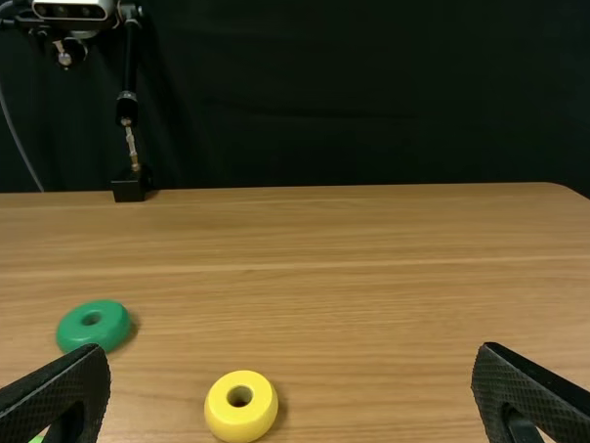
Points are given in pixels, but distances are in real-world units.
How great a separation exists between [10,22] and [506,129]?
30.68 inches

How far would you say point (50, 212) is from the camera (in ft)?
1.802

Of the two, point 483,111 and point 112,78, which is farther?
point 483,111

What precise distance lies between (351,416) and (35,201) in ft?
1.882

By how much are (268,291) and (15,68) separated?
23.70 inches

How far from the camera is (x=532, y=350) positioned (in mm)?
315

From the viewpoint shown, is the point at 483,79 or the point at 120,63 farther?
the point at 483,79

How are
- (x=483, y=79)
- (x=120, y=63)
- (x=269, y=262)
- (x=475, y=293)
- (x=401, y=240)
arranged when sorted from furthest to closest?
(x=483, y=79), (x=120, y=63), (x=401, y=240), (x=269, y=262), (x=475, y=293)

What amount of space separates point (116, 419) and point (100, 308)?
10.6 cm

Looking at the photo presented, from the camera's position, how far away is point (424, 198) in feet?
1.939

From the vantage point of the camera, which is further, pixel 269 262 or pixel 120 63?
pixel 120 63

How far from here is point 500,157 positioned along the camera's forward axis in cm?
72.9

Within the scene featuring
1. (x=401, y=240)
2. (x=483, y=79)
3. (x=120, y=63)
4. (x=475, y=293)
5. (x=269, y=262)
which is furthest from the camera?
(x=483, y=79)

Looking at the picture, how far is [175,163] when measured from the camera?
73.7 centimetres

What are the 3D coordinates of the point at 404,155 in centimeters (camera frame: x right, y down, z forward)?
(20.9, -12.5, 72.9)

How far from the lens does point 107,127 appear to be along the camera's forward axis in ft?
2.199

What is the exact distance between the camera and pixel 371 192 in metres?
0.612

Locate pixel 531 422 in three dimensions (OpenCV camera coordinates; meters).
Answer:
(0.046, 0.039, 0.073)

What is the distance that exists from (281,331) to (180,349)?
0.088m

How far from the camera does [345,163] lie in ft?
2.414

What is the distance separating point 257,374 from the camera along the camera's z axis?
0.874ft

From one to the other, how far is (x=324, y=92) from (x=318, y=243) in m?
0.333

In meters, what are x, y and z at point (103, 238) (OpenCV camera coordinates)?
(-0.248, 0.022, 0.483)
